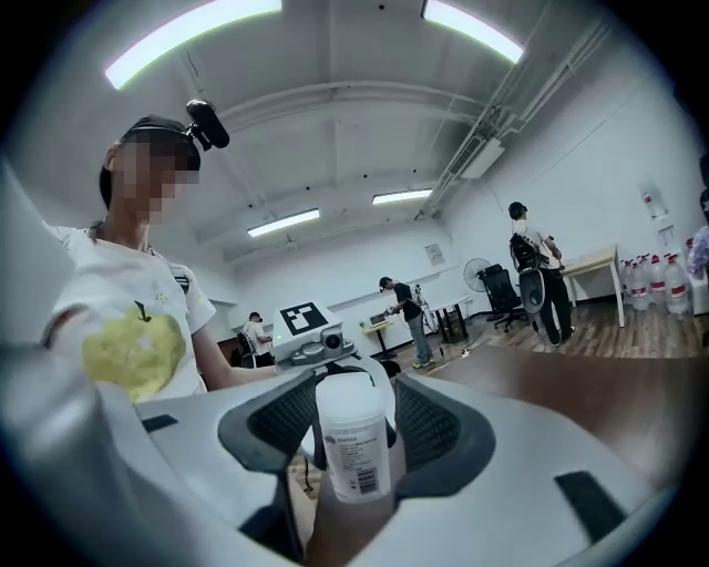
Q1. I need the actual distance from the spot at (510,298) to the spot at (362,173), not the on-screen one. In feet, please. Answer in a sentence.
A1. The direct distance between the spot at (510,298) and the spot at (362,173) works out to 11.1 feet.

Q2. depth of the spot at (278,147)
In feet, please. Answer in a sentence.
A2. The spot at (278,147) has a depth from the camera of 5.7 feet.

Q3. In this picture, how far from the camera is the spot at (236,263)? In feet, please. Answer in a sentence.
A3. Looking through the camera, the spot at (236,263) is about 11.7 feet away.

